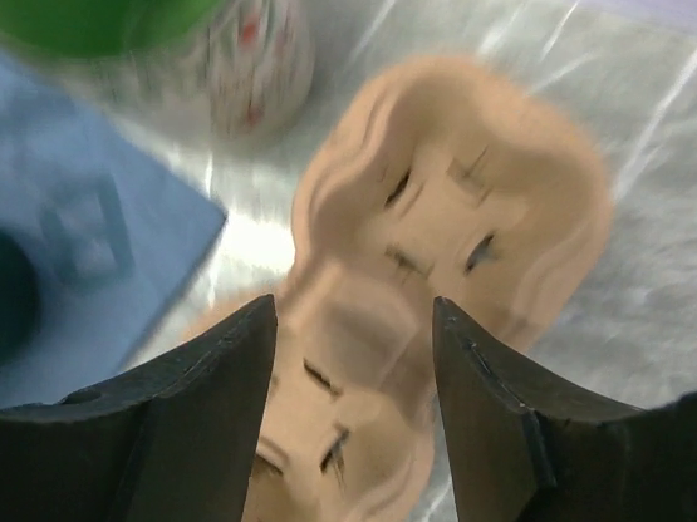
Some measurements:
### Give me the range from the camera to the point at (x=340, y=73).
It's about 0.249 m away.

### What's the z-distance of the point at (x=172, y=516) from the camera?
0.077 m.

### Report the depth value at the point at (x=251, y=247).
Maybe 0.252 m.

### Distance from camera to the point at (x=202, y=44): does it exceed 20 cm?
No

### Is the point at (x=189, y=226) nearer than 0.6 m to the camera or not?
Yes

